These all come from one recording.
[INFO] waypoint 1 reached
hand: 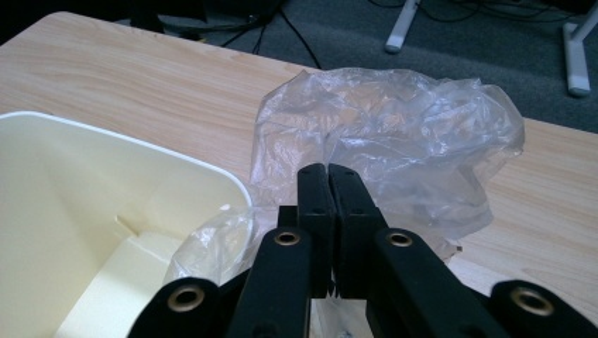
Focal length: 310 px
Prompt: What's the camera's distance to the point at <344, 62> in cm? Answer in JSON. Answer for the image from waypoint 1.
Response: {"value_cm": 137.9}

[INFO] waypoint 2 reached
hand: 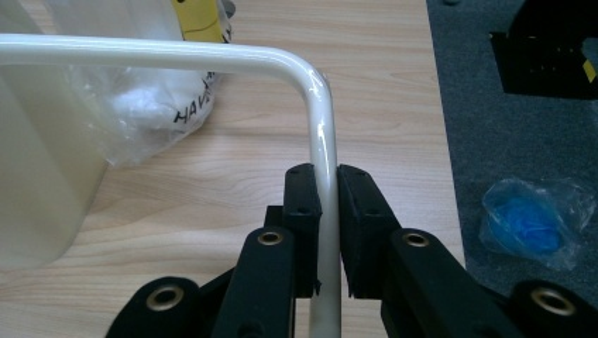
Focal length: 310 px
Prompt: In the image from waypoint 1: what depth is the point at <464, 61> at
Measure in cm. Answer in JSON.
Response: {"value_cm": 136.9}

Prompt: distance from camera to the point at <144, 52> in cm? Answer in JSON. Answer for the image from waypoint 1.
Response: {"value_cm": 41.1}

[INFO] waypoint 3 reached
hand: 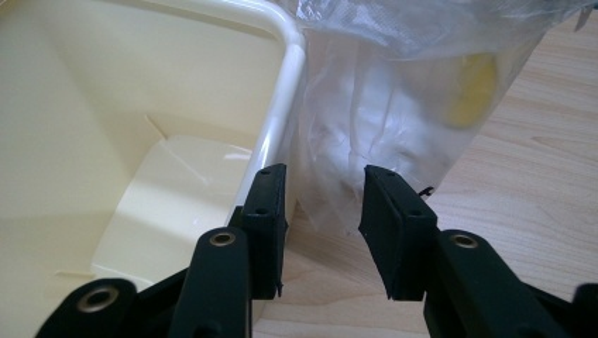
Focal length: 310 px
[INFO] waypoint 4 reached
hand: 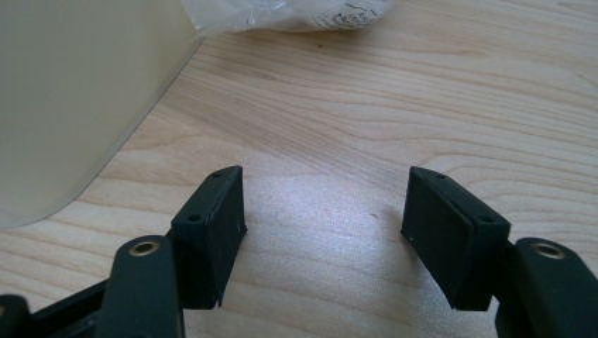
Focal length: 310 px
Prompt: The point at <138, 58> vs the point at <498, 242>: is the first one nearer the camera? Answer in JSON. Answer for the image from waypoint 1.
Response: {"value": false}

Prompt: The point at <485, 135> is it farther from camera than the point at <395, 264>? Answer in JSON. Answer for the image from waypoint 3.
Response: {"value": true}

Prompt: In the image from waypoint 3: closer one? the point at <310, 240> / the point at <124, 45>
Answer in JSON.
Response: {"value": "point at <124, 45>"}

